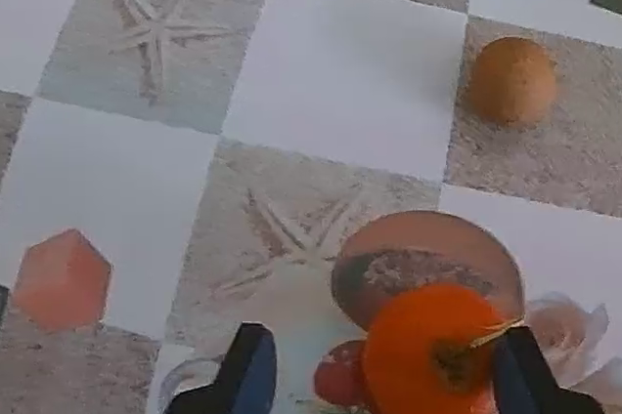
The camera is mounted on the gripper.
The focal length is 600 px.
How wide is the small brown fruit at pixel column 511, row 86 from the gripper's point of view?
About 2.6 centimetres across.

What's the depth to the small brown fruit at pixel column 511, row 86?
Close to 16.5 centimetres.

